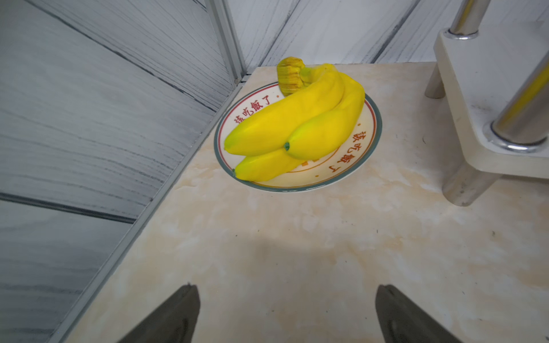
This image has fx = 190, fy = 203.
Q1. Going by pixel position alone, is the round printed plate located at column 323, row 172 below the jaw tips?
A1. No.

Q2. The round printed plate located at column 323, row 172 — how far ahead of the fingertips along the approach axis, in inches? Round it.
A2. 4 in.

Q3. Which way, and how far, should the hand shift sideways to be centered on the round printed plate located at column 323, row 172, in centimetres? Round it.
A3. 4 cm right.

